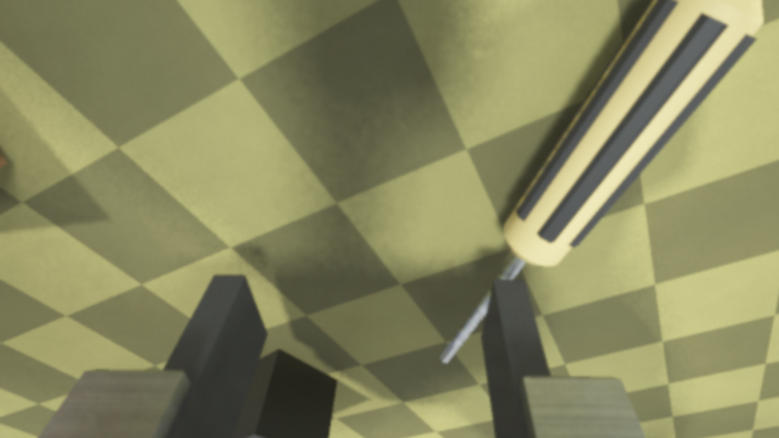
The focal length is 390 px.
**Are my finger tips less than 100 millimeters off from the block seen at (284, 418)? (Y/N)**
Y.

**How much lateral travel brings the tool tip in line with the screwdriver?**
Right: 48 millimeters.

**Suppose you drive the end effector forward by 25 millimeters. Would you still come up short of the surface at (475, 255)? (Y/N)**
N.

